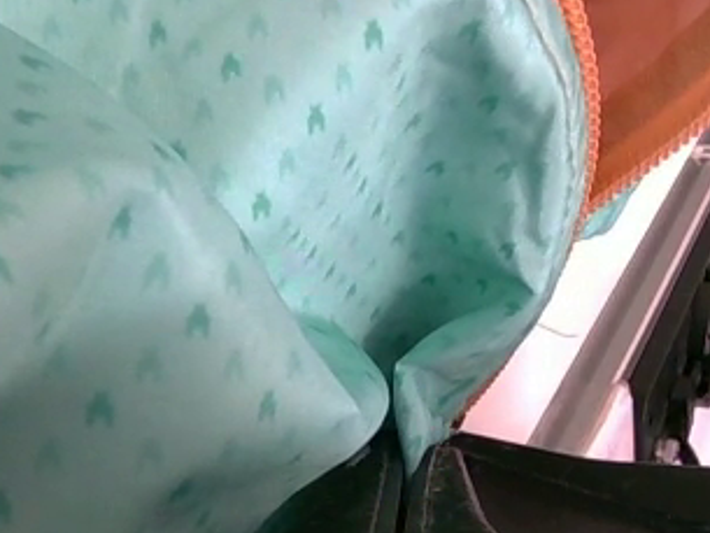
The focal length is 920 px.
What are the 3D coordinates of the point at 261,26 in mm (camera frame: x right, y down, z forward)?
(-11, -28, 112)

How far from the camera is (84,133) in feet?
0.283

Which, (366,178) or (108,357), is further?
(366,178)

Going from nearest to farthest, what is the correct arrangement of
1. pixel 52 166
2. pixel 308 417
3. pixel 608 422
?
1. pixel 52 166
2. pixel 308 417
3. pixel 608 422

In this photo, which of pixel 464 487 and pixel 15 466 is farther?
pixel 464 487

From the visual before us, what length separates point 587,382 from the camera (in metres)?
0.306

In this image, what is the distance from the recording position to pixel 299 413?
4.19 inches

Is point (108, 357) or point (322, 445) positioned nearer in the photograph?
point (108, 357)

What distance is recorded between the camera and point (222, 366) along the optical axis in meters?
0.096

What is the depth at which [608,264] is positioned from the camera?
320 millimetres

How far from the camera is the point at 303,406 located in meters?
0.107

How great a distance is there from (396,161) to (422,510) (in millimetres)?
48

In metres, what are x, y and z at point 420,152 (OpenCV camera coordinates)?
(0.009, -0.015, 0.127)

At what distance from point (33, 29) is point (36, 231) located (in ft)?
0.105

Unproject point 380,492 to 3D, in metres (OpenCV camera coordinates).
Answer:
(0.003, 0.029, 0.114)

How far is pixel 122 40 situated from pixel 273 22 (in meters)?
0.017

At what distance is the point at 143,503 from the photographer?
0.314 feet

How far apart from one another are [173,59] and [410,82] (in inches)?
1.15

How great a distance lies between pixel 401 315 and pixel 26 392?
0.213 feet

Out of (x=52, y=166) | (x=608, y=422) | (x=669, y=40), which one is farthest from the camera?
(x=608, y=422)

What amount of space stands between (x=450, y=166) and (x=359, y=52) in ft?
0.073

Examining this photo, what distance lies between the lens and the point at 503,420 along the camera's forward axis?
24.4 centimetres

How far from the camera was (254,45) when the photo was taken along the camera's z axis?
11.2 cm
